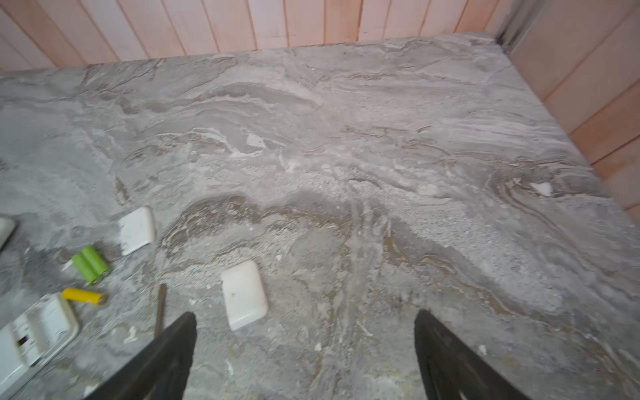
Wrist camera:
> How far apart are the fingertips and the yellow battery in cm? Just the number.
27
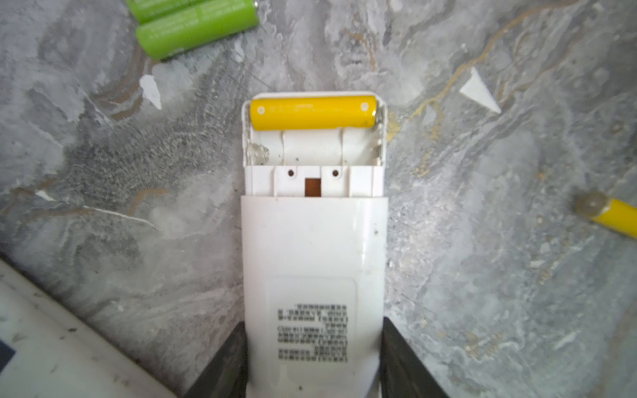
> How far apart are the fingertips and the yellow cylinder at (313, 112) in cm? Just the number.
8
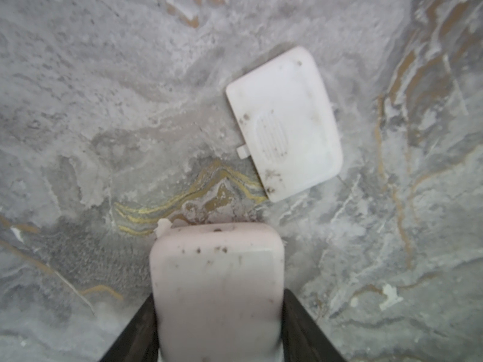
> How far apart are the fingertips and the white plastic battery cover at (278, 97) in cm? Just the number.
9
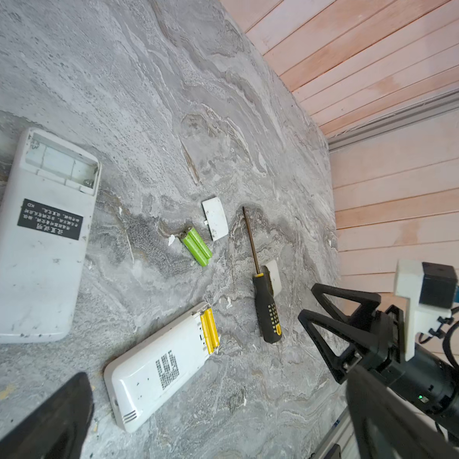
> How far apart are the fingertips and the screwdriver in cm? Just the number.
29
